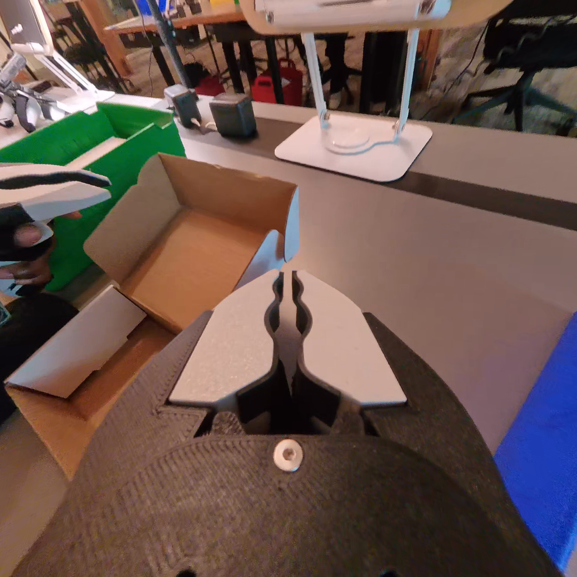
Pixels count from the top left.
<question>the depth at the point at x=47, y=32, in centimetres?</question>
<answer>Depth: 67.3 cm.</answer>
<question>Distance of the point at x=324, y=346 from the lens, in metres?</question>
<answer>Close to 0.081 m.</answer>
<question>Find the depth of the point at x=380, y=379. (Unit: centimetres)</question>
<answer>The camera is 7.0 cm from the point at x=380, y=379.</answer>
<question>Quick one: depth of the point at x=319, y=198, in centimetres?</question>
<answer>Maybe 34.6 cm.</answer>
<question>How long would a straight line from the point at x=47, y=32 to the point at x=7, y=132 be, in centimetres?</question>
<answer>roughly 36.6 cm</answer>
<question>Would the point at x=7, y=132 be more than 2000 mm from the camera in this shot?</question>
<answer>no</answer>
